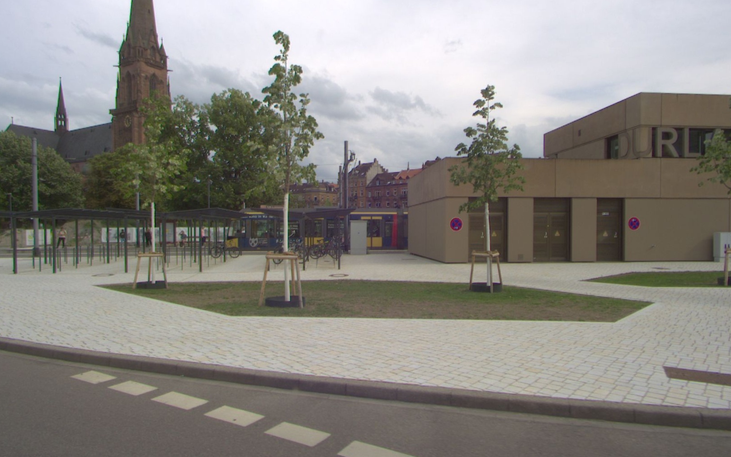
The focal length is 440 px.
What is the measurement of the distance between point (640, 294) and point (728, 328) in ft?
13.9

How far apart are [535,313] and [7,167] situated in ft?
257

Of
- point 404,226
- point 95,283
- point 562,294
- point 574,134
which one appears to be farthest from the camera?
point 404,226

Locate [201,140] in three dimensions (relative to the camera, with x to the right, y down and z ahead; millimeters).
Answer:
(-22105, -11315, 59539)

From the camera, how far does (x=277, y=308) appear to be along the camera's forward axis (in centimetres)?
936

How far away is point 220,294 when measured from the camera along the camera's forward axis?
1291cm

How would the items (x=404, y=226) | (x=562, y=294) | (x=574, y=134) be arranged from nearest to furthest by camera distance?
(x=562, y=294) → (x=574, y=134) → (x=404, y=226)

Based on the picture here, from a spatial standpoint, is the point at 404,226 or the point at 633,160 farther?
the point at 404,226

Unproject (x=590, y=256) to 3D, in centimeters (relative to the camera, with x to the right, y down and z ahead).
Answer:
(1021, 125, 2030)

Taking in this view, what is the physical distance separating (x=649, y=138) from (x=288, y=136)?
18.4 m

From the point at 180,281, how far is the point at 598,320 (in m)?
13.2

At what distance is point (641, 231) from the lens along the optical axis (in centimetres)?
2054

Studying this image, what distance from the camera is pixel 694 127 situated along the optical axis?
20.8 meters

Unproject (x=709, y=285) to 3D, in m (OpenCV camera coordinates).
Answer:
(10.52, 1.68, 13.69)

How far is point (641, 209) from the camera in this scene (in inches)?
807

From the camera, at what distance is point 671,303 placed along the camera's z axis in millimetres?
10162

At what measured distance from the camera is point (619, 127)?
22.1 metres

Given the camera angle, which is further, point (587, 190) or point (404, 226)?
point (404, 226)

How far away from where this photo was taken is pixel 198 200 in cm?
6273

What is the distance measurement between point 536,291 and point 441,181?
8.94 meters

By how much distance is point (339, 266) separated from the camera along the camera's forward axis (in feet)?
62.4

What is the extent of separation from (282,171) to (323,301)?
11.5 ft

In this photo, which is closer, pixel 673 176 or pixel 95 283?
pixel 95 283
